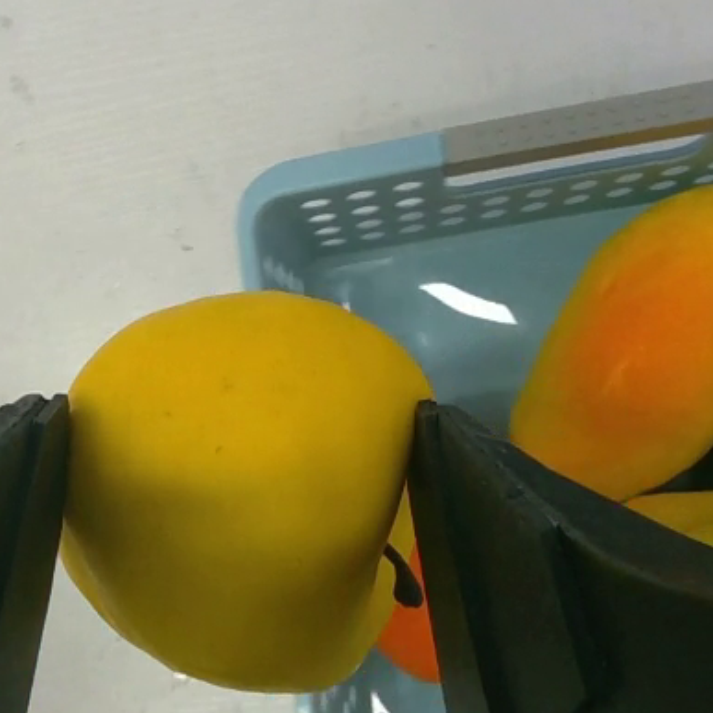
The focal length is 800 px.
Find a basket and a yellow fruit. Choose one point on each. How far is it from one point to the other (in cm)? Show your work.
Basket: pixel (345, 207), depth ≈ 26.4 cm
Yellow fruit: pixel (244, 538), depth ≈ 12.2 cm
Offset across the image ≈ 7.7 cm
Depth offset = 26.4 - 12.2 = 14.2 cm
Distance = sqrt(offset across the image^2 + depth offset^2) = sqrt(7.7^2 + 14.2^2) = 16.2 cm
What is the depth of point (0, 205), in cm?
35.8
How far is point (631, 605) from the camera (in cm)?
6.3
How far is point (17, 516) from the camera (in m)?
0.113
